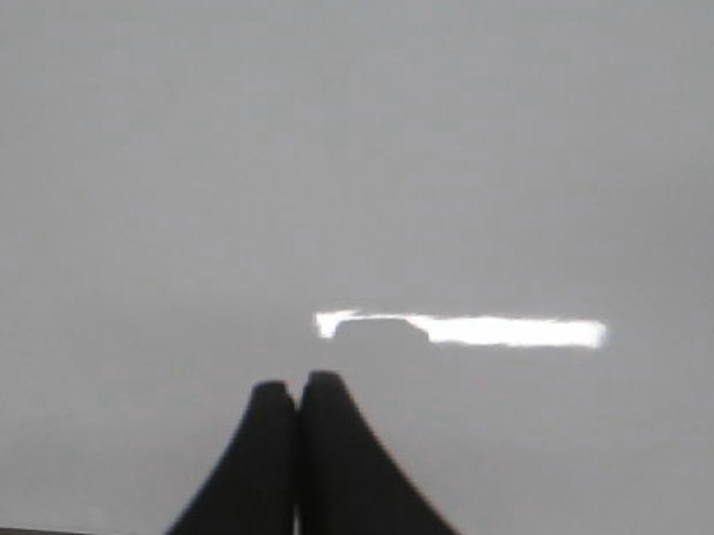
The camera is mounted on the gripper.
How far is point (396, 116) from where the picture was taken (inches)? Just the number.
14.8
If I'm looking through this camera, how far away is point (584, 252) (inches)? Just the number.
14.6
Point (284, 279) — depth (inches)? Just the number.
14.7
How far is point (664, 456) from where the picture was taken (inches)? Just the number.
14.3
what is distance of point (272, 491) to the camera
Use inches. Just the number.
3.4
What's the distance from my viewpoint to point (651, 231) (inches)? Just the number.
14.5
